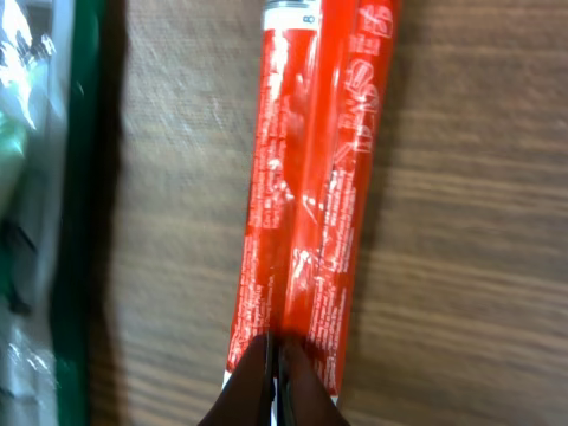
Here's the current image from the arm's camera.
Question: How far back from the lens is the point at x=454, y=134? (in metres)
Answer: 0.087

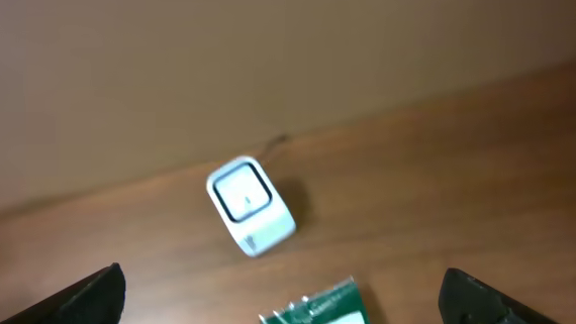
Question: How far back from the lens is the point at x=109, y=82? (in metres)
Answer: 0.505

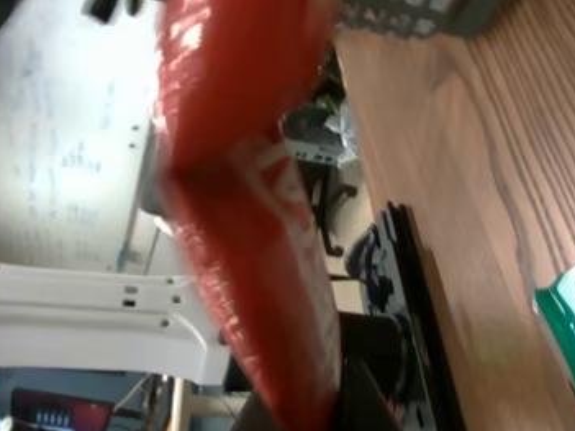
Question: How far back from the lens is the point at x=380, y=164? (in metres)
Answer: 0.577

